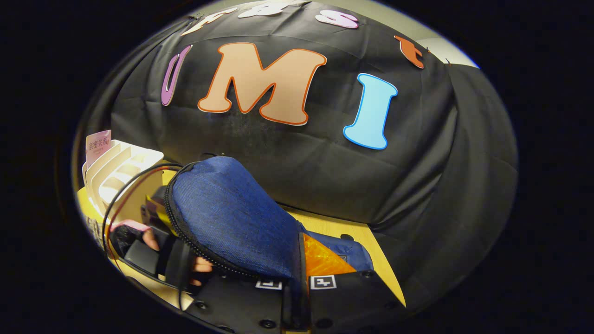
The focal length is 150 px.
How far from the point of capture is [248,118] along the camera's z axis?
423mm

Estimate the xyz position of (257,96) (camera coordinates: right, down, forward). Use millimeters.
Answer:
(-121, -254, 386)

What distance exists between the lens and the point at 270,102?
400 mm

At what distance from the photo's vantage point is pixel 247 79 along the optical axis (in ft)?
1.147

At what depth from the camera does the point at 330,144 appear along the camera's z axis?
451 mm

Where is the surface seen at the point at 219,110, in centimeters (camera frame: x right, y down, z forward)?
(-25.0, -22.0, 39.2)

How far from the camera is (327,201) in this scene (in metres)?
0.519

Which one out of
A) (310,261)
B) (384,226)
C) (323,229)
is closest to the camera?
(310,261)

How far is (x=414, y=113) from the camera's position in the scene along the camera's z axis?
1.307 feet

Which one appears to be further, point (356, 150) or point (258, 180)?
point (258, 180)

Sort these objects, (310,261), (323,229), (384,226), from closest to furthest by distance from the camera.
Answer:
1. (310,261)
2. (323,229)
3. (384,226)

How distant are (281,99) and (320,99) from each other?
118mm

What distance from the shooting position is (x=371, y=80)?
1.225ft

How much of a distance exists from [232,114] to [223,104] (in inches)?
2.00

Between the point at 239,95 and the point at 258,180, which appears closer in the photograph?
the point at 239,95

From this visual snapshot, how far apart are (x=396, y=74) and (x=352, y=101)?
270mm

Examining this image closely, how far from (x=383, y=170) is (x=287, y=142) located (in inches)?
13.76

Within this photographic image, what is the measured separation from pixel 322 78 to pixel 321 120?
0.520ft

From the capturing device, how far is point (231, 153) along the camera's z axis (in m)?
0.473

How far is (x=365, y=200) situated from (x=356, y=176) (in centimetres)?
12.2

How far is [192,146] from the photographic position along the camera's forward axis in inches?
18.48

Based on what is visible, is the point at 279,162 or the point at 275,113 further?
the point at 279,162

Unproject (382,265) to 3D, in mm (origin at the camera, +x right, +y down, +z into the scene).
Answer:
(255, 323, 310)
